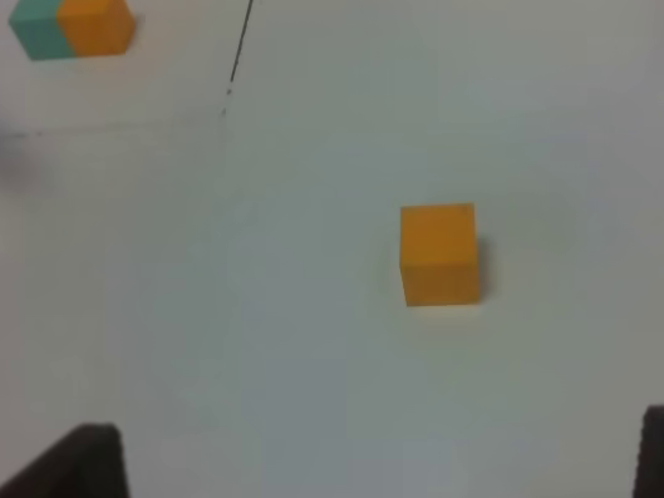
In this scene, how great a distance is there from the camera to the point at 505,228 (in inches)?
17.44

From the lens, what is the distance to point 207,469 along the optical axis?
14.76 inches

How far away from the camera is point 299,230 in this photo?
0.466 meters

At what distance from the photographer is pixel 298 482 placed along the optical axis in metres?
0.364

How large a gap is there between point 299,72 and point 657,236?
0.908ft

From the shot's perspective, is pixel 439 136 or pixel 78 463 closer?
pixel 78 463

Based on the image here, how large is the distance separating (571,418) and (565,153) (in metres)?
0.180

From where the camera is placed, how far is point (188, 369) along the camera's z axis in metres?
0.414

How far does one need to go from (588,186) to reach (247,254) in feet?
0.679

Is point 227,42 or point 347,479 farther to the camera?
point 227,42

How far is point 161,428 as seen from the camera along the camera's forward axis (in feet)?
1.290

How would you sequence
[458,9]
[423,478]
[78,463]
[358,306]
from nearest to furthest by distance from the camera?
1. [78,463]
2. [423,478]
3. [358,306]
4. [458,9]

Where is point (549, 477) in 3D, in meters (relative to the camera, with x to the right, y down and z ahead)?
(0.099, 0.104, 0.348)

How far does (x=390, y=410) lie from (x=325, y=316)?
6.9 centimetres

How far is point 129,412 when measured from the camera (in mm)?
402

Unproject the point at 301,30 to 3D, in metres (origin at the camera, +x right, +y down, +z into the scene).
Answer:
(-0.023, -0.169, 0.596)

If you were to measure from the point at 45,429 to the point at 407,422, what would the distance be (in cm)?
18.8

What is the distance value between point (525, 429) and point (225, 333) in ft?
0.552

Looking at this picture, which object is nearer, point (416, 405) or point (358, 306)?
point (416, 405)

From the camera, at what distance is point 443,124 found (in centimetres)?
50.6

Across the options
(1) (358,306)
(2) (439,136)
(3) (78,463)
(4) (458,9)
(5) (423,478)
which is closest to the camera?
(3) (78,463)

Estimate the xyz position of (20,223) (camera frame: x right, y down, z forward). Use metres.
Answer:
(-0.201, -0.016, 0.503)

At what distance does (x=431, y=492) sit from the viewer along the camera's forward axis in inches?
13.83
